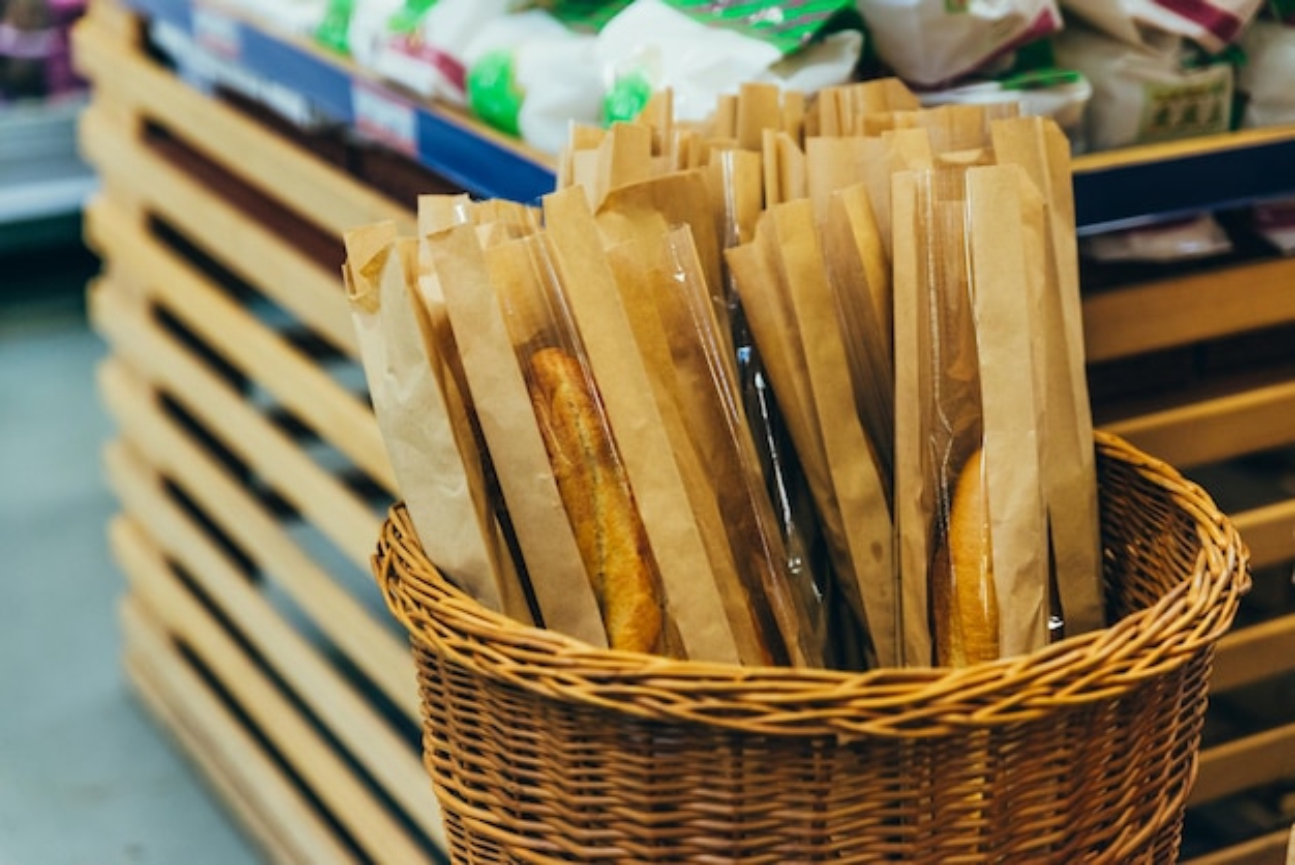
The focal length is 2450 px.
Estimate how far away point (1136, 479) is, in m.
1.760
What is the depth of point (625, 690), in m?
1.501
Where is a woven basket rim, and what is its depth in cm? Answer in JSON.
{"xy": [820, 685], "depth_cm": 148.1}
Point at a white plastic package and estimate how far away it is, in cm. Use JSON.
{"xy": [1145, 90], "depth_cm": 196.6}
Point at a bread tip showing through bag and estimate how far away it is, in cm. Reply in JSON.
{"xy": [598, 501], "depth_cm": 167.2}
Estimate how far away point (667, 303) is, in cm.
172.2
